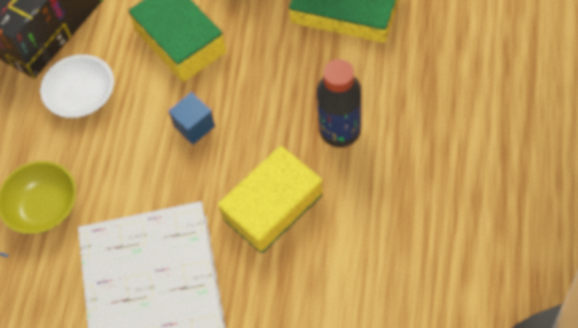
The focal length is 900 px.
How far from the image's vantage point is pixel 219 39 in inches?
39.92

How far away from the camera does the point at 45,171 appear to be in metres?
0.97

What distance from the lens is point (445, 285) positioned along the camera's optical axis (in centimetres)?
89.2

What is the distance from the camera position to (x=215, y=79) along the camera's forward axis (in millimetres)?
1027

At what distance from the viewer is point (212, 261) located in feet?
3.02

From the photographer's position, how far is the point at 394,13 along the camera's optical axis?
1043 mm

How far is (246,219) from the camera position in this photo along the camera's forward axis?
900 mm

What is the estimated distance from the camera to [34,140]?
39.52 inches

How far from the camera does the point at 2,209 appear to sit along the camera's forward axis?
941 millimetres

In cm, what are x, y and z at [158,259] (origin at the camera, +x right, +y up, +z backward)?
(-13.0, -9.5, -88.8)
